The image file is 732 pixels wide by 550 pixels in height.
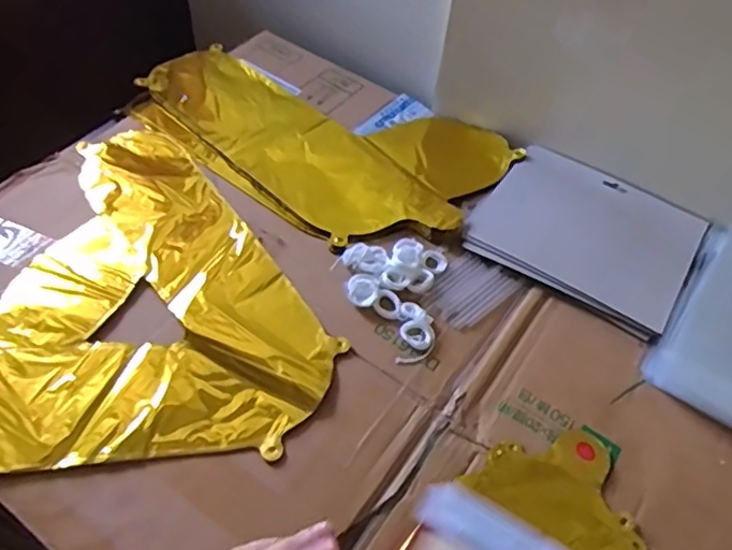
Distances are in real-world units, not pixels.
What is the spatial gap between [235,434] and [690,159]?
1.693 ft

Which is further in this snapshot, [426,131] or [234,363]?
[426,131]

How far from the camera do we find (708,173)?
647 mm

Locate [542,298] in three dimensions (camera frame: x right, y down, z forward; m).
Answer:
(0.166, 0.022, 0.600)

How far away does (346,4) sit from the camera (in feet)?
4.217

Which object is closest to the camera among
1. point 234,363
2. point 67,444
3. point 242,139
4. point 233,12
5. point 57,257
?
point 67,444

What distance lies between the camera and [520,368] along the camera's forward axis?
549mm

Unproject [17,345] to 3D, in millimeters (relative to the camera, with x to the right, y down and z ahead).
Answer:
(-285, 58, 524)

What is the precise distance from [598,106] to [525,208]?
129 mm

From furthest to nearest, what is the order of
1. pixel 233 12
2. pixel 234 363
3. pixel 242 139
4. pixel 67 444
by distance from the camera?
pixel 233 12
pixel 242 139
pixel 234 363
pixel 67 444

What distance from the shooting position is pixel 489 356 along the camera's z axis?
21.89 inches

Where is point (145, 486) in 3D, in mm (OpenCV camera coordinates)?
(-161, 154, 466)

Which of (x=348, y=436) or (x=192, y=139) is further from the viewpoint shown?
(x=192, y=139)

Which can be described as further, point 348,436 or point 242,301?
point 242,301

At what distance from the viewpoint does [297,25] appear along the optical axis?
1276mm

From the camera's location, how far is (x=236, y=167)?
679 millimetres

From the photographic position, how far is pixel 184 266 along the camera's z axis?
585mm

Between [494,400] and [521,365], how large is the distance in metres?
0.044

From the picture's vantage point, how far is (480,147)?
0.718 m

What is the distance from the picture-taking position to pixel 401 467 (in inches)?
19.25

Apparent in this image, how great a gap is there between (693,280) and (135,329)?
50.9 cm

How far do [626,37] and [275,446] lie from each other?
499mm

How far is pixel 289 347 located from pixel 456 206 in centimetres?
23.9
